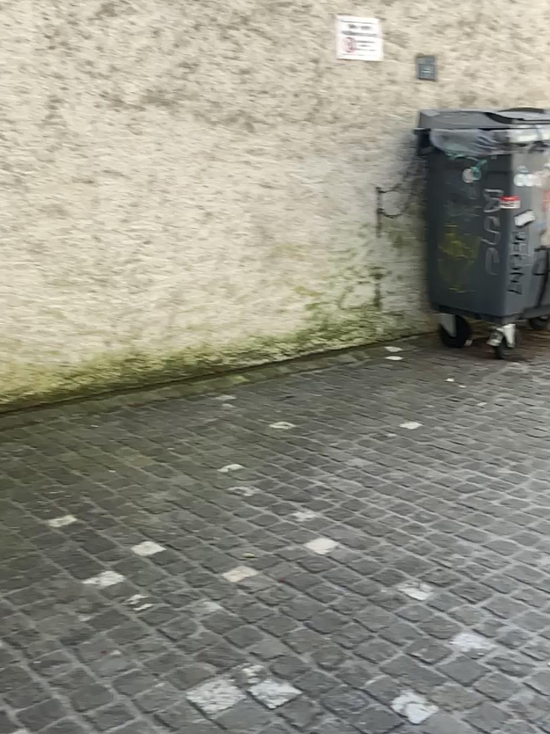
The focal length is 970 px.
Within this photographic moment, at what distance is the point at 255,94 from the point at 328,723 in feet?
12.0

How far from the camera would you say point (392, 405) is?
460 centimetres

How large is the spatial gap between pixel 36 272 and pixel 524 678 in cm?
306

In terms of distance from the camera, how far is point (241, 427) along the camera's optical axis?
4.31m

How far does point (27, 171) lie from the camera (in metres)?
4.47

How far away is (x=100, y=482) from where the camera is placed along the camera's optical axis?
3.69 metres

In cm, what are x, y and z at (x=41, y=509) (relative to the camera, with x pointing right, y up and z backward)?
(-82, -50, -346)

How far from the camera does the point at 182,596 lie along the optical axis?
279 centimetres

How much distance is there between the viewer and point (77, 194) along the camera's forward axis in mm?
4615

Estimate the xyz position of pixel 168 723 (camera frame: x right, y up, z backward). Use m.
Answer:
(-0.24, -0.82, -2.19)

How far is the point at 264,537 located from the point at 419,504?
592mm

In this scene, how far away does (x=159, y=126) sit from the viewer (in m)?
4.80

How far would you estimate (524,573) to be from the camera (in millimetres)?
2845

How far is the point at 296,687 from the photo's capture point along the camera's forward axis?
7.59 ft

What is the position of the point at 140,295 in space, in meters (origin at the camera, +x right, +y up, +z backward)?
(-0.65, 0.35, -4.86)
